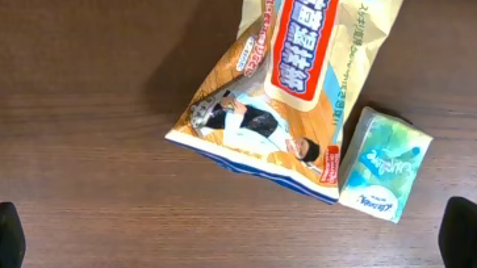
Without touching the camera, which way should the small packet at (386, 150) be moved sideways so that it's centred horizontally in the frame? left
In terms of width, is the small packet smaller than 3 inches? yes
